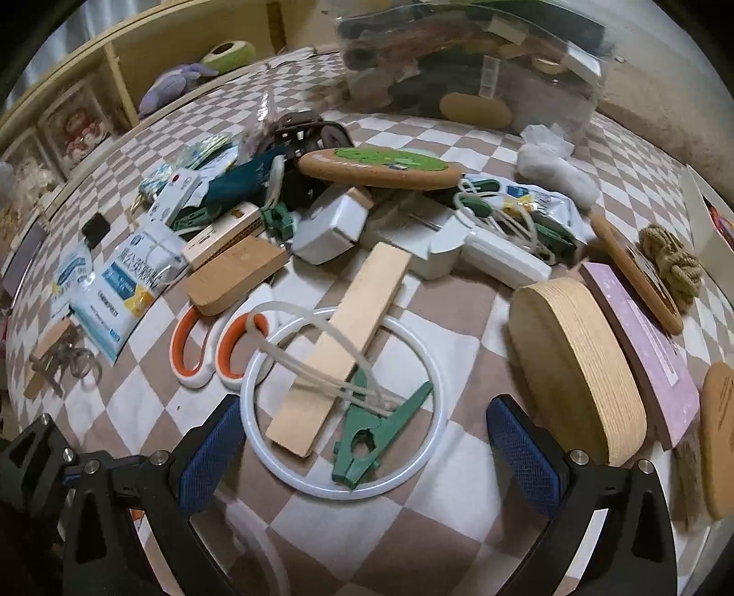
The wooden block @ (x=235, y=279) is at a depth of 13.1 cm.
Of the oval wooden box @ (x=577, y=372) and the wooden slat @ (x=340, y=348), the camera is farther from the wooden slat.
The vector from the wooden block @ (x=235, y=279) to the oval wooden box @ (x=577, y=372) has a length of 15.3 cm.
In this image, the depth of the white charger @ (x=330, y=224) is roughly 12.1 cm.
